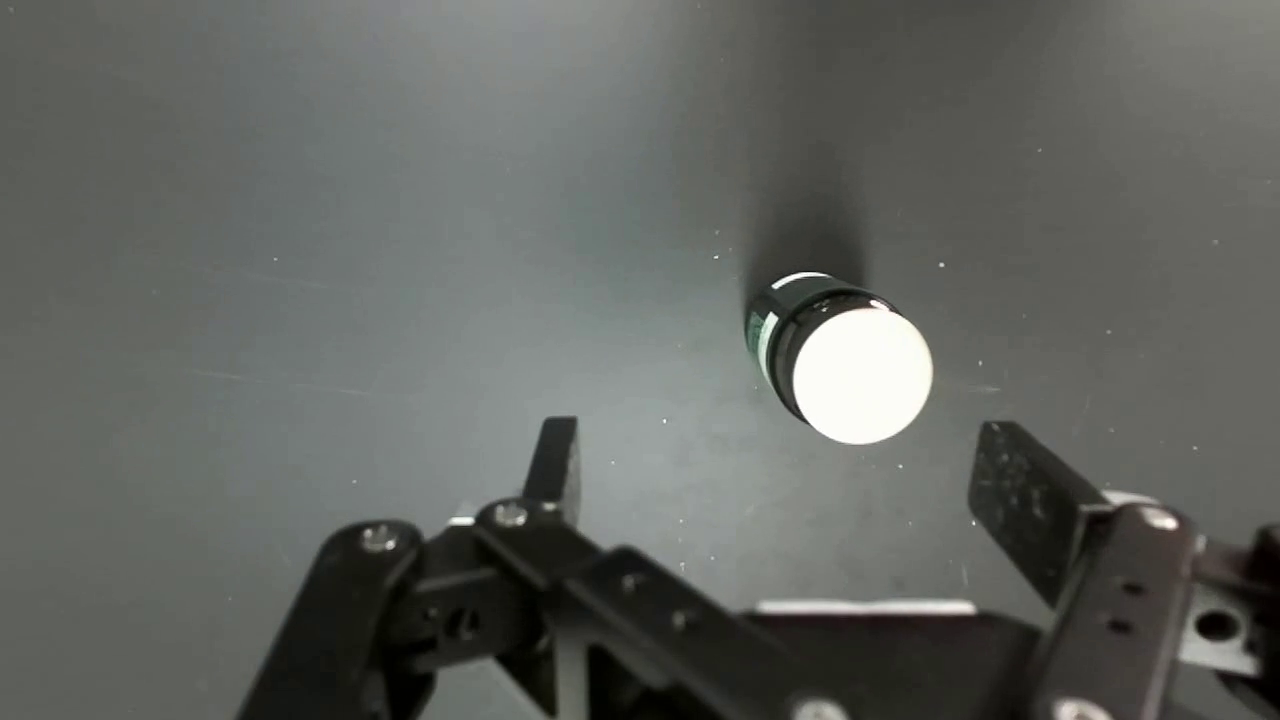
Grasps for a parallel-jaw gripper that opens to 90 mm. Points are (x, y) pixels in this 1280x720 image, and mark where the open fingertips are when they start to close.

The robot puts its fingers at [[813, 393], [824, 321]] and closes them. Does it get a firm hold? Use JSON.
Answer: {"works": false, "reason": "too_narrow"}

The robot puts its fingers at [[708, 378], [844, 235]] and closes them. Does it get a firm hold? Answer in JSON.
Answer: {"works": false, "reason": "slips"}

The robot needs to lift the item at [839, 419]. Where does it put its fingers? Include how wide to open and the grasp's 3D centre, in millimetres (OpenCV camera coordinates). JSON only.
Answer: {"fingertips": [[774, 429], [901, 282]], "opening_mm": 83, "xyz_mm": [84, -2, 318]}

